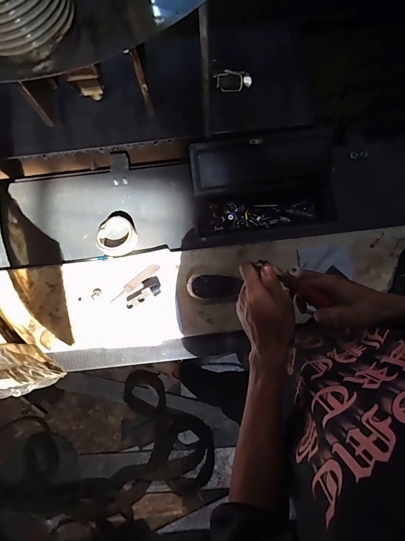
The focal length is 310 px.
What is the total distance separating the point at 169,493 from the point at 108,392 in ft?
1.67

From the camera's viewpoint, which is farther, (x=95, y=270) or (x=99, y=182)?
(x=99, y=182)

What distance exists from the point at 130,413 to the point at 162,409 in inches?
6.06

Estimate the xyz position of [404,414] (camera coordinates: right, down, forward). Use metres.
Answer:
(0.165, 0.118, 0.255)

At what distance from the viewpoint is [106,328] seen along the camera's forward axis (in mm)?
732

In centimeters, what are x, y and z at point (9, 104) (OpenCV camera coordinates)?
(-49.9, -42.9, 80.8)

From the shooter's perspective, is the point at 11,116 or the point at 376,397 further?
the point at 11,116

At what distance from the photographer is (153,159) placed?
0.91 metres

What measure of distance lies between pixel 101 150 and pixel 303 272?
0.67 metres

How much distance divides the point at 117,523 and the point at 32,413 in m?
0.61

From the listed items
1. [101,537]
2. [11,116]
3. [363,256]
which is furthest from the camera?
[101,537]

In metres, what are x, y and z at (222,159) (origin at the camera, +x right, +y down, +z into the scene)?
(0.050, -0.278, 0.784)

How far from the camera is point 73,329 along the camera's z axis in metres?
0.74

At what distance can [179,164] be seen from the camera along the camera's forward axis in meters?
0.88

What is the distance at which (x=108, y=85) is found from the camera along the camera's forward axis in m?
0.82

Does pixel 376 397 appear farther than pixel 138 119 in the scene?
No

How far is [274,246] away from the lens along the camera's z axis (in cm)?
77.0

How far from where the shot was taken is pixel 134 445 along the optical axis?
4.626ft

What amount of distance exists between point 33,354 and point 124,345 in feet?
0.62

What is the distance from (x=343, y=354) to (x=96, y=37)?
574 mm

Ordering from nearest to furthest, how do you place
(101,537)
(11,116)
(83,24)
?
(83,24) → (11,116) → (101,537)

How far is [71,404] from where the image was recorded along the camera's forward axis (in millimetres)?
1468

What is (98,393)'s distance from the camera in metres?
1.48
